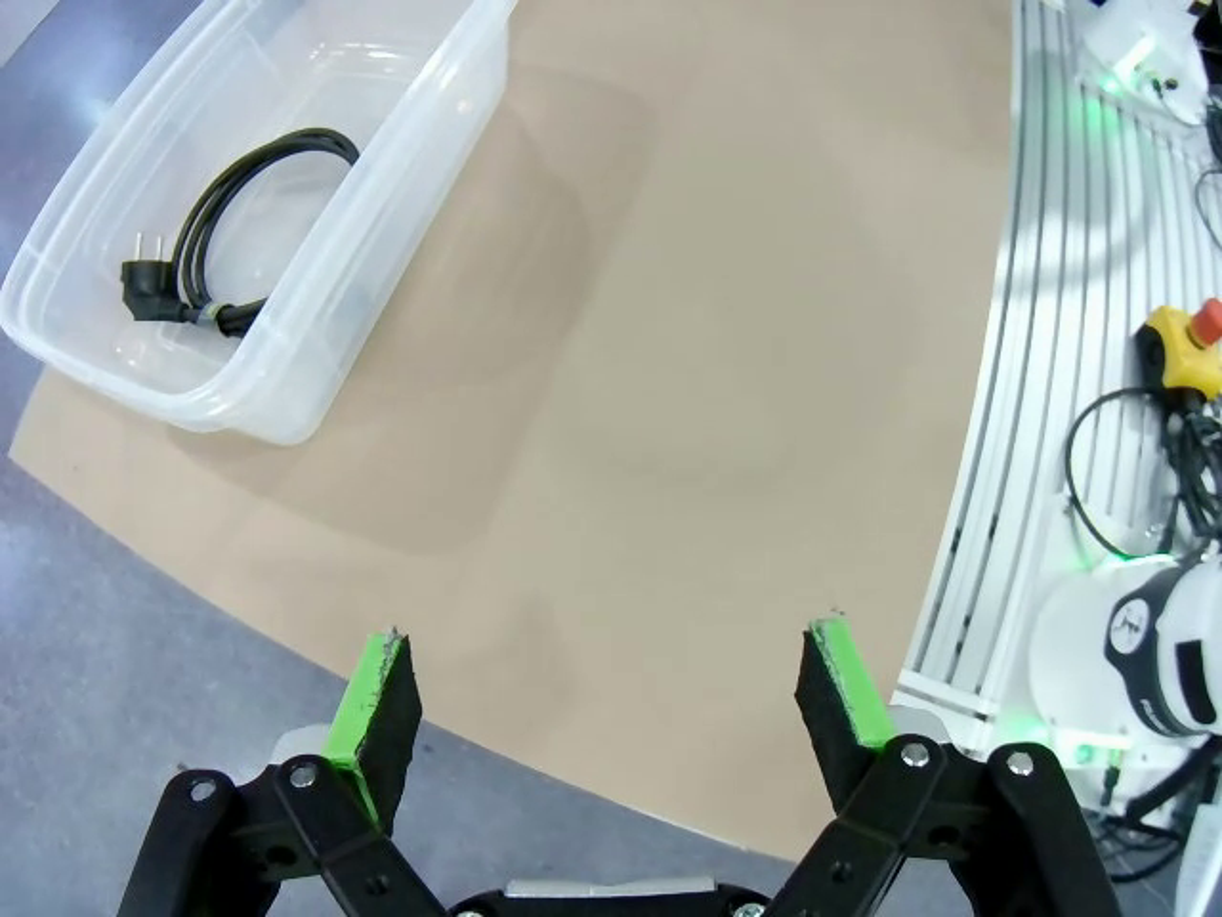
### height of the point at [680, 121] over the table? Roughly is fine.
~0 in

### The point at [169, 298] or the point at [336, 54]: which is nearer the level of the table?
the point at [336, 54]

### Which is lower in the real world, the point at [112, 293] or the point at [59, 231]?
the point at [112, 293]

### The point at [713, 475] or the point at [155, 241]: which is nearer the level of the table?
the point at [713, 475]

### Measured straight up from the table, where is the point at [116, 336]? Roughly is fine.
~1 in

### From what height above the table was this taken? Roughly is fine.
~14 in

